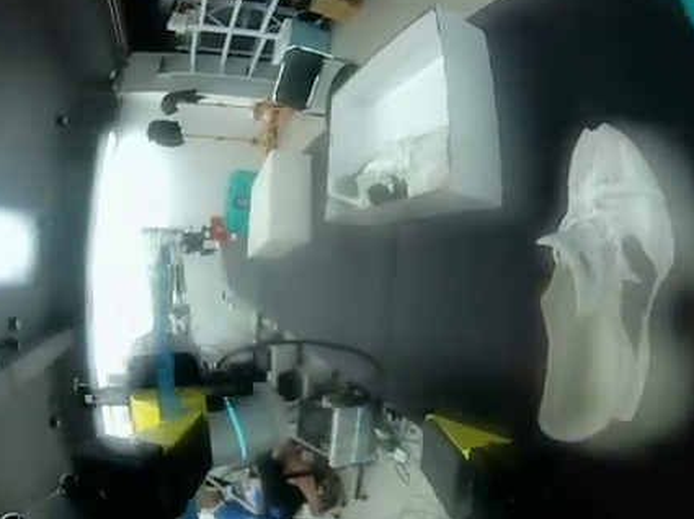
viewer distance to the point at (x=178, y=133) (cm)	389
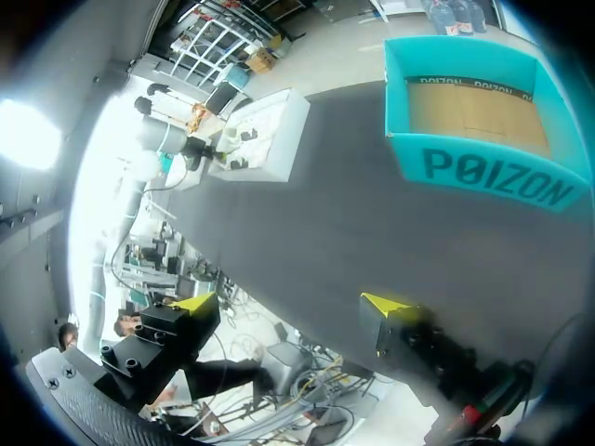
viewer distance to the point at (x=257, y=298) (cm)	56
